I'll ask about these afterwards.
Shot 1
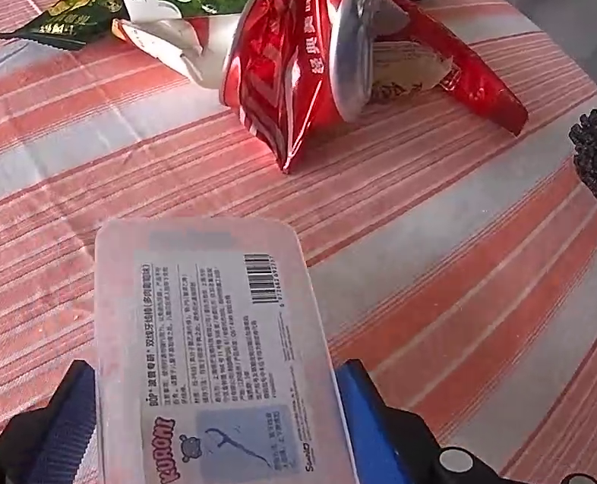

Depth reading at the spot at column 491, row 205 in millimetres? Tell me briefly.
Depth: 226 millimetres.

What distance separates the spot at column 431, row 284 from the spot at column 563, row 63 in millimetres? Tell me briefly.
Looks like 328 millimetres.

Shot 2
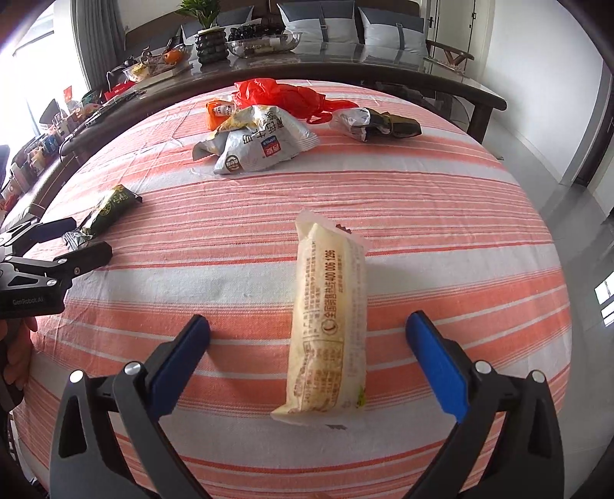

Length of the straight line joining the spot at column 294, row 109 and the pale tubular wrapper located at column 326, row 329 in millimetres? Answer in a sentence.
They're about 185 millimetres apart.

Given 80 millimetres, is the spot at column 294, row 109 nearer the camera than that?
No

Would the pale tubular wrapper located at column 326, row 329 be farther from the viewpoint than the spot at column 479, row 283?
No

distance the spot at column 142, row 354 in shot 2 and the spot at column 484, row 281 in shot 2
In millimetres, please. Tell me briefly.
Best guess: 211 millimetres.

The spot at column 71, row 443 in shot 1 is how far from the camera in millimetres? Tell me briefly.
Estimated at 83 millimetres.

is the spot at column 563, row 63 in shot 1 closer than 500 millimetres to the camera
Yes

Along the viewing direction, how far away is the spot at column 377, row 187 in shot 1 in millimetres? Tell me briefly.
Around 209 millimetres.

